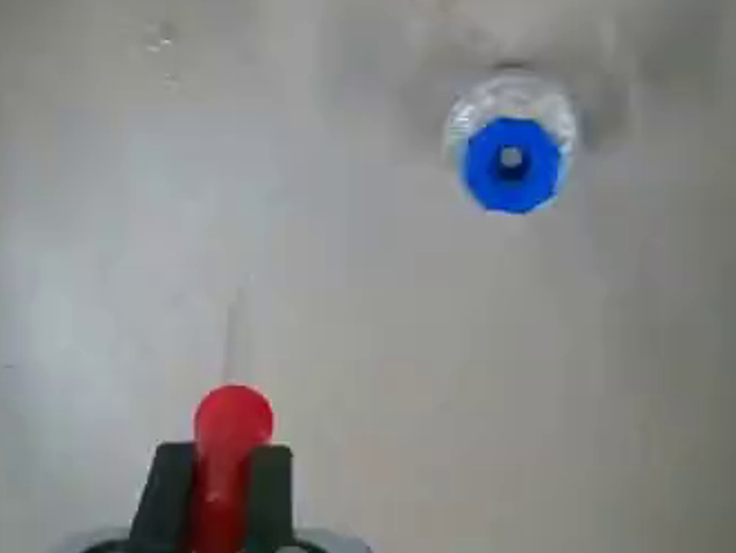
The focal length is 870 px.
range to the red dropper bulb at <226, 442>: 15 cm
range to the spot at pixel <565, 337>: 44 cm
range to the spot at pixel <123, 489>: 52 cm
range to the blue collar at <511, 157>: 33 cm
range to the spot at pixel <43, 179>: 47 cm
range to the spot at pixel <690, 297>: 43 cm
